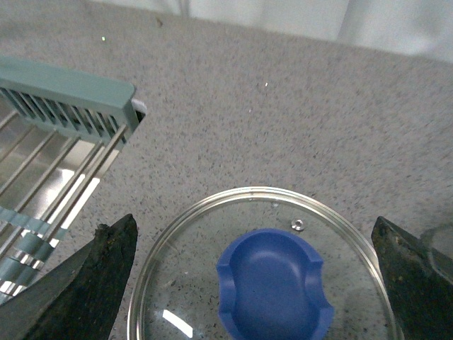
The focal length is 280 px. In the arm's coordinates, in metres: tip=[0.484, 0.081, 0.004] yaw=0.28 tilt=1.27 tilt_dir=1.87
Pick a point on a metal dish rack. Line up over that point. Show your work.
Metal dish rack: pixel (69, 120)
Going straight down, the gripper lands at: (249, 281)
Gap right in the picture ≈ -0.209 m
Gap up in the picture ≈ 0.229 m
Picture right, in the arm's axes = (cos(yaw), sin(yaw)) = (cos(0.28), sin(0.28)) = (0.961, 0.276)
Picture up, in the arm's axes = (-sin(yaw), cos(yaw)) = (-0.276, 0.961)
Move = gap right × picture right + gap up × picture up = -0.209 × (0.961, 0.276) + 0.229 × (-0.276, 0.961) = (-0.264, 0.162) m
New position = tip + move = (0.484, 0.081) + (-0.264, 0.162) = (0.220, 0.243) m
Distance to move = √((-0.264)² + 0.162²) = 0.310 m
Already lined up (within 0.02 m)? 0.310 ≥ 0.02, so no
